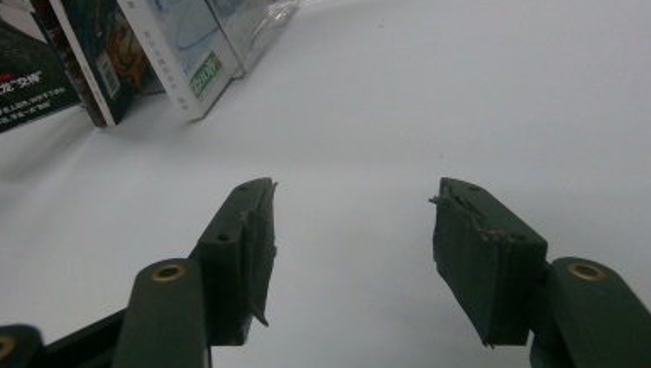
Input: Between point (x=467, y=259) and point (x=362, y=97), what's closest to the camera?
Output: point (x=467, y=259)
Input: Of point (x=153, y=85) and point (x=582, y=191), which sits deeper in the scene?
Output: point (x=153, y=85)
Input: Can you measure point (x=190, y=269) to point (x=330, y=95) in centimetres? Just the number.
Output: 19.7
Input: At what distance from the camera does point (x=330, y=95) appear in centimetres? Just the number.
Output: 24.6
Input: Which would the camera see as farther away: point (x=399, y=5) or point (x=190, y=269)?
Output: point (x=399, y=5)
Input: how far is point (x=582, y=191) from point (x=467, y=259) in real life
Report lengths in centimetres. Just the number.
Output: 8.7
